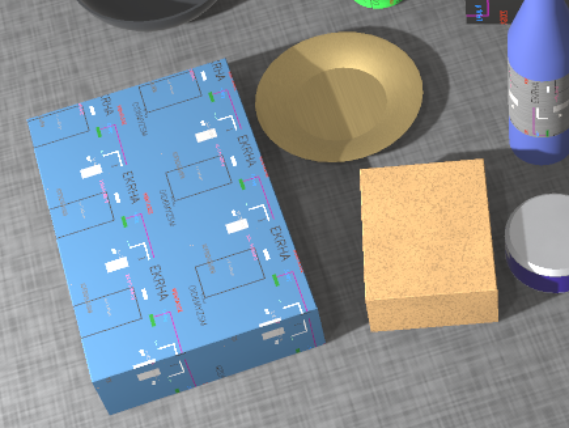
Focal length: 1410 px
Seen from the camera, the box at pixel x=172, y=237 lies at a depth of 1.20m.
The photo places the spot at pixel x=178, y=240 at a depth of 1.20m.
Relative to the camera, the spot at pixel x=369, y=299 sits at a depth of 1.15m.
